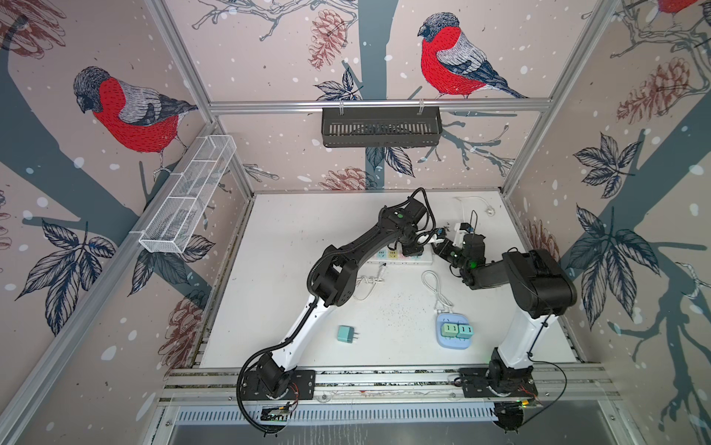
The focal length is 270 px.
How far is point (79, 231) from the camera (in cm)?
54.4
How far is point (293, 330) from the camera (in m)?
0.645
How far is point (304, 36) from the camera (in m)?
0.812
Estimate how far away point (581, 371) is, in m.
0.780
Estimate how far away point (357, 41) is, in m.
0.826
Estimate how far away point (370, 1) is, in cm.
75.4
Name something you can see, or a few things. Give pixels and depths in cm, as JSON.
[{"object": "aluminium base rail", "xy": [439, 385], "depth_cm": 75.8}, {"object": "teal charger", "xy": [345, 334], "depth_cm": 81.8}, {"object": "white wire mesh basket", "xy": [170, 232], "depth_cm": 70.9}]
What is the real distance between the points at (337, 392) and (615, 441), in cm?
71.0
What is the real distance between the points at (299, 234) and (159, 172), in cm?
50.3
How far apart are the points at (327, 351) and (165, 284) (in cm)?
51.6
